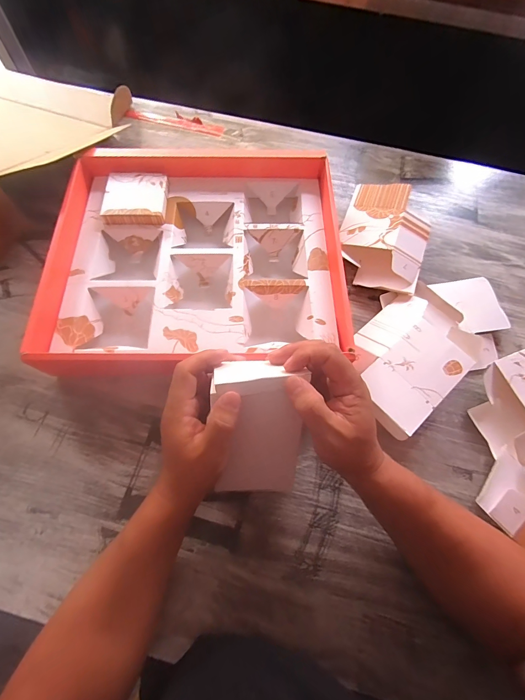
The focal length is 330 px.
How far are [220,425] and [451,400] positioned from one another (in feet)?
1.05

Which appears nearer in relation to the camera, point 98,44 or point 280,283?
point 280,283

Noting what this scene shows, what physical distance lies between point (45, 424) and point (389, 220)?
1.793ft

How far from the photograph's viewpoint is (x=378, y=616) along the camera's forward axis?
33.5 cm

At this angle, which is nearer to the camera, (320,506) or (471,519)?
(471,519)

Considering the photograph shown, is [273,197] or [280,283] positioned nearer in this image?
[280,283]

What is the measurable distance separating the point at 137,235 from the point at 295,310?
254mm

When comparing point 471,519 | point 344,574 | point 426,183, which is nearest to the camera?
point 471,519

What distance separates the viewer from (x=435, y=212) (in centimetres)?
55.0

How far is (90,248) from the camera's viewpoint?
1.483ft

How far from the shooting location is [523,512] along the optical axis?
1.167ft

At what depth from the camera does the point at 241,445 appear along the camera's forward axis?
0.35m

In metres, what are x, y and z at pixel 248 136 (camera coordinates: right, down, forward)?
(-0.026, -0.399, 0.612)

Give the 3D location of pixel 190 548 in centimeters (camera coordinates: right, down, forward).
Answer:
(-7.7, 21.2, 35.1)

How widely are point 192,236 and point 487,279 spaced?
455 mm

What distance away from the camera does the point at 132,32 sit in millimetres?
1059

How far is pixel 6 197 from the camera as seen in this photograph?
1.528ft

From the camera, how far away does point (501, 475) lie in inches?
14.76

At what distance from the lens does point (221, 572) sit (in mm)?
346

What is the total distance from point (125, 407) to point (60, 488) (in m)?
0.11

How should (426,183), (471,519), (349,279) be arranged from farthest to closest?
(426,183) > (349,279) > (471,519)

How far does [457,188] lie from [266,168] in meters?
0.34

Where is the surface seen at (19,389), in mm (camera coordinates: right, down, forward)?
(-307, 50, 414)
